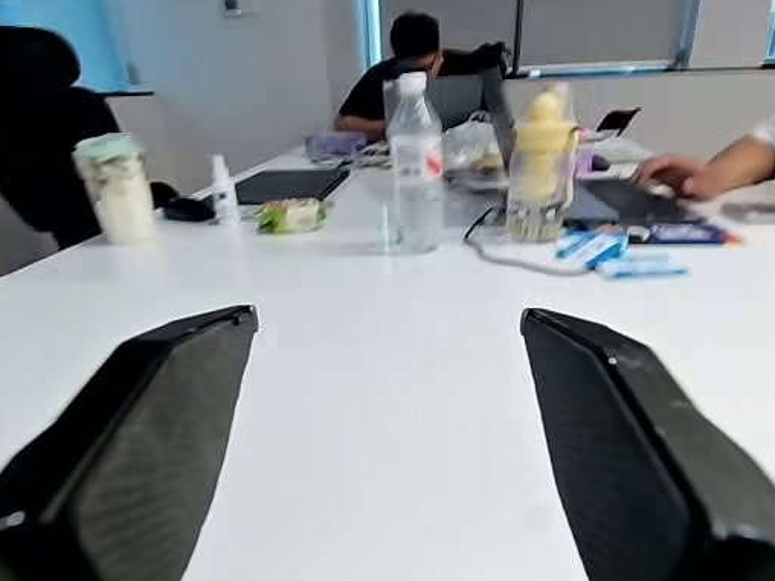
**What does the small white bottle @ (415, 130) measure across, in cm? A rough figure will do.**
6 cm

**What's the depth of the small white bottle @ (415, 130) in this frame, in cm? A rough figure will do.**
58 cm

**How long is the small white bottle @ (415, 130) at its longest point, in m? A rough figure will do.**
0.23 m

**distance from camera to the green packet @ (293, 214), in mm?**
756 mm

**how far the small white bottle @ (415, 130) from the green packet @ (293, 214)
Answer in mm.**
271 mm

